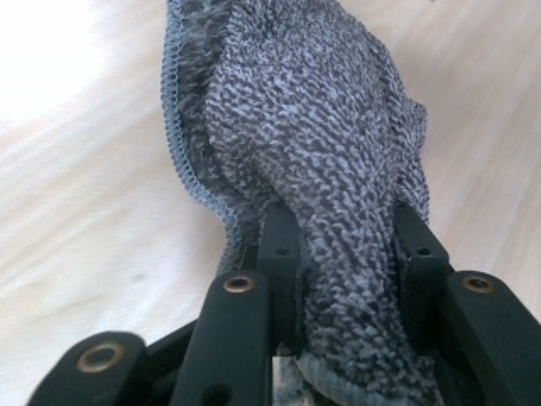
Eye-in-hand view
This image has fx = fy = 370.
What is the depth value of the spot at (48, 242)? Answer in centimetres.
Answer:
It's 16 centimetres away.
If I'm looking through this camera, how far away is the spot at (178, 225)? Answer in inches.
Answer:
Looks like 7 inches.
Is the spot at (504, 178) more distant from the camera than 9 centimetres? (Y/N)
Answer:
Y
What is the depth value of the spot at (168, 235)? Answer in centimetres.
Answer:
16 centimetres, roughly.
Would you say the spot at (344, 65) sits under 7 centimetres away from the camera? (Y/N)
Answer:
N
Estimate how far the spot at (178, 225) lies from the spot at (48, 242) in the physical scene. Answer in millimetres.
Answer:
Best guess: 51 millimetres.
